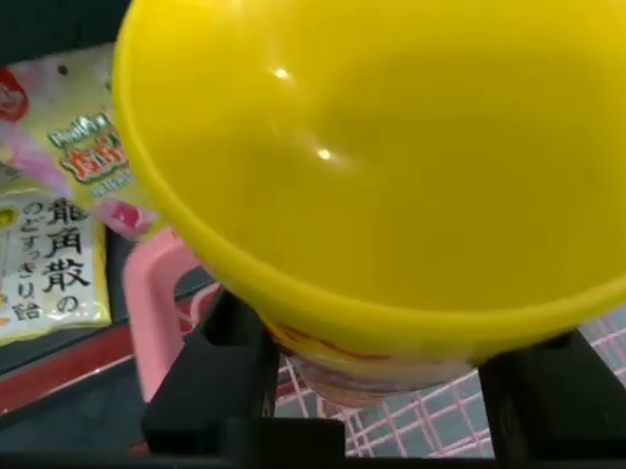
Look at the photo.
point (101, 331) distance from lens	43.7 centimeters
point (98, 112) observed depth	33.8 centimeters
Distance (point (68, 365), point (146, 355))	31.4 centimeters
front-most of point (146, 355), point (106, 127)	point (146, 355)
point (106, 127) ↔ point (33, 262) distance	20.1 centimeters
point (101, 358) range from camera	45.2 centimeters
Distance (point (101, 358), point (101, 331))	3.6 centimeters
